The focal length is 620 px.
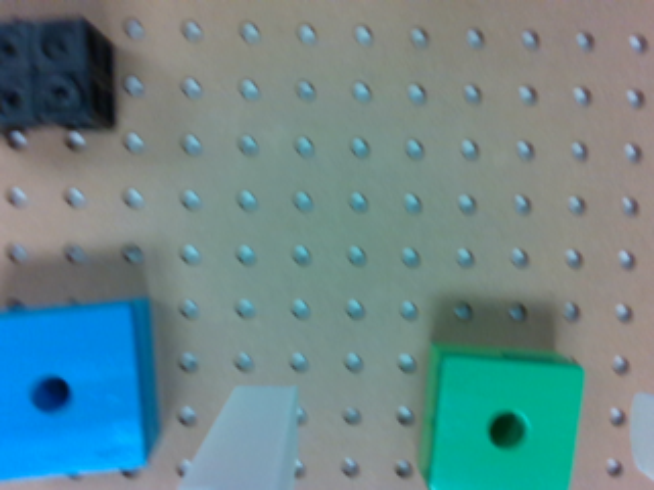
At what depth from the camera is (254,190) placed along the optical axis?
0.28 meters

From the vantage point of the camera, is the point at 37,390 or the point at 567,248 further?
the point at 567,248

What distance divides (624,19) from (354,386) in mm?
209

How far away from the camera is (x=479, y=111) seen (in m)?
0.29

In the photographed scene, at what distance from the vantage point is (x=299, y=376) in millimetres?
290

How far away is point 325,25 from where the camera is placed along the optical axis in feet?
0.92

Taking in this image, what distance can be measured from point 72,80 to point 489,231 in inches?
7.38

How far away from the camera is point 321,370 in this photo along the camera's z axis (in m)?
0.29

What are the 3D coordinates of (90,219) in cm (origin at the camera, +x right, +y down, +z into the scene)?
(-10.6, -1.1, 28.2)

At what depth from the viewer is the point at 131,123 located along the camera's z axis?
0.28 metres

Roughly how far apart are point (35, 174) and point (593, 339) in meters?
0.27

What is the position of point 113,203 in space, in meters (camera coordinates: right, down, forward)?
(-0.096, -0.018, 0.282)

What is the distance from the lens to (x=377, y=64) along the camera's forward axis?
0.28 metres

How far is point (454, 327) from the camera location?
0.957ft

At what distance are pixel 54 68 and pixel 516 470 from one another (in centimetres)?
24.6

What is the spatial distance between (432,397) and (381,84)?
14.1cm

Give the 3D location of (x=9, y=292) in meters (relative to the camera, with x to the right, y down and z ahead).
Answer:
(-0.142, 0.022, 0.282)

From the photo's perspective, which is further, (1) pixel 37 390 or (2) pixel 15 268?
(2) pixel 15 268

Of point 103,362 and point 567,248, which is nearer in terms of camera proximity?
point 103,362

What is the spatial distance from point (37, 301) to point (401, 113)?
7.24 inches

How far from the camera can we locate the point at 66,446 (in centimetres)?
25.7
